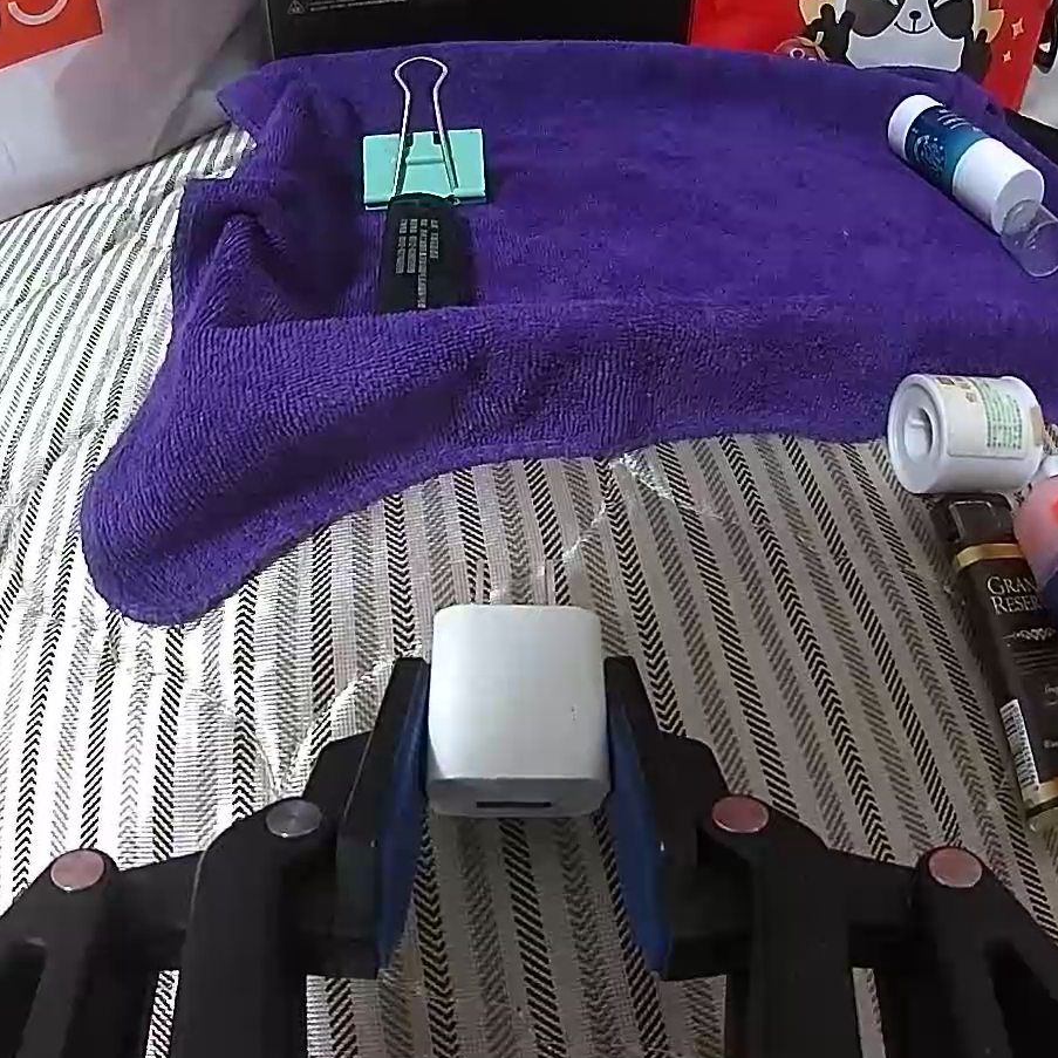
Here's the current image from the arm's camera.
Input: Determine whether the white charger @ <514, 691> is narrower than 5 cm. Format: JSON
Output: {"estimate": true}
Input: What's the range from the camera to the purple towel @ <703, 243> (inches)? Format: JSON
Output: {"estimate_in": 8.5}
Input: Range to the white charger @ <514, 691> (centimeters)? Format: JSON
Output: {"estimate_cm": 10.3}
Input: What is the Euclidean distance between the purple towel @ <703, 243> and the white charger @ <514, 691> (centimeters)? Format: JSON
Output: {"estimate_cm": 17.0}
